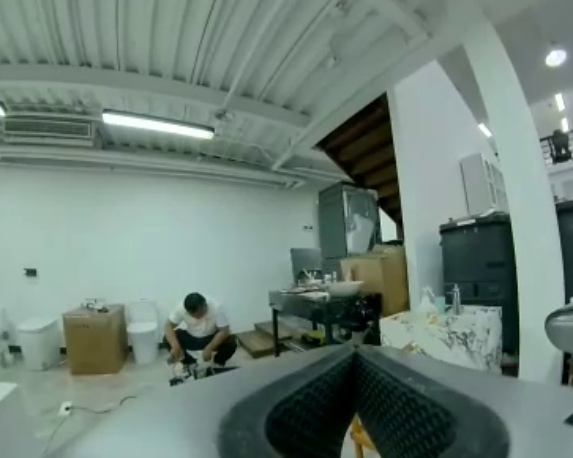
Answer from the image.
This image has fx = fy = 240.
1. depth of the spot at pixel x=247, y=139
approximately 3.28 meters
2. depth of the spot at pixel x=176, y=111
approximately 2.60 meters
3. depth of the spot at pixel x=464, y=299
approximately 1.23 meters
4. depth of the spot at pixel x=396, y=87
approximately 1.79 meters
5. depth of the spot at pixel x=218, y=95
approximately 2.27 meters
